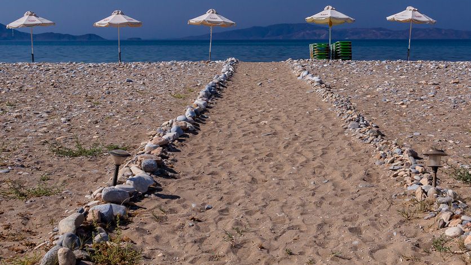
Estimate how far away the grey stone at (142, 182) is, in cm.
494.9
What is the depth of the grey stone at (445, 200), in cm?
440.6
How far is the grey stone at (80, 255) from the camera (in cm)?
341.4
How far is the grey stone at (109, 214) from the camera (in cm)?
412.9
